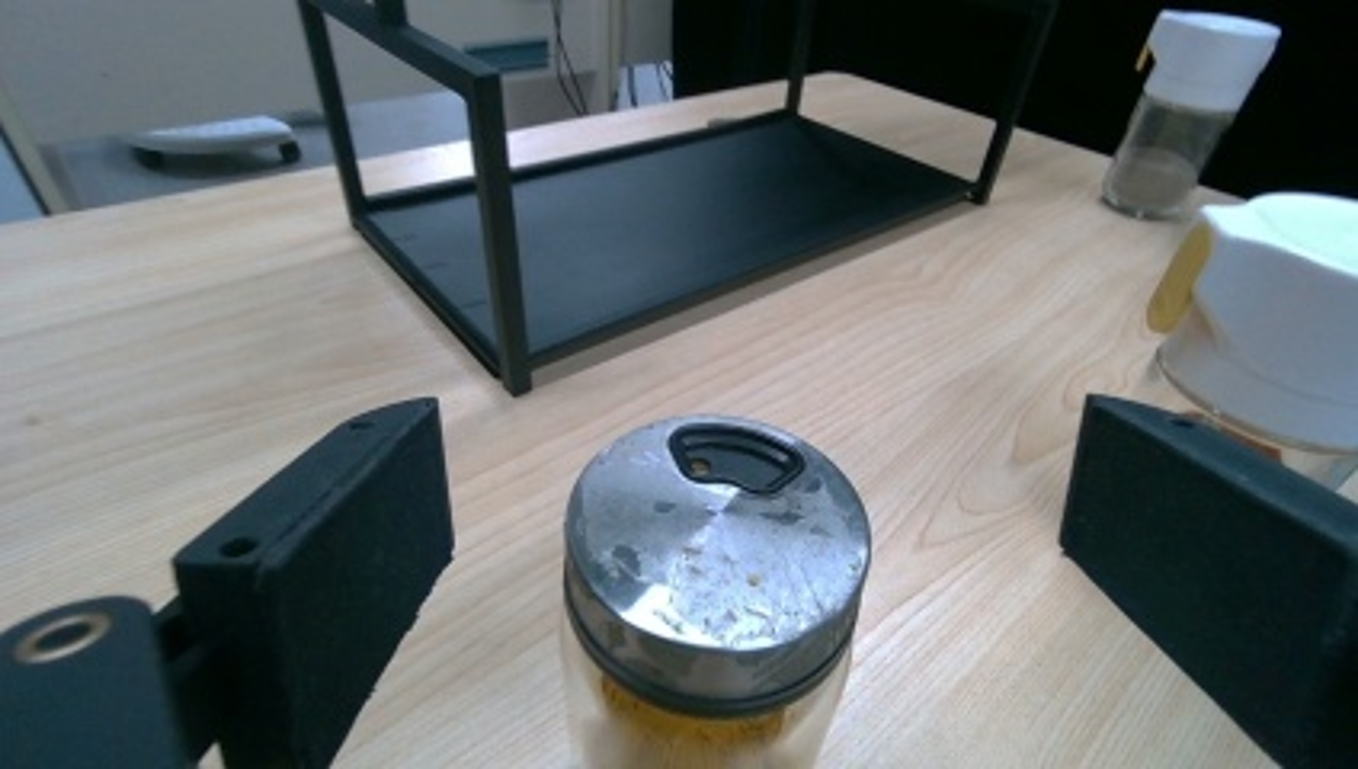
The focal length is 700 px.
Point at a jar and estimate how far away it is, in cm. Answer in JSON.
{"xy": [715, 555], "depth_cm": 13.0}
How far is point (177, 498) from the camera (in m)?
0.276
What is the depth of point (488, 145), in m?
0.257
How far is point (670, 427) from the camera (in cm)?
15.7
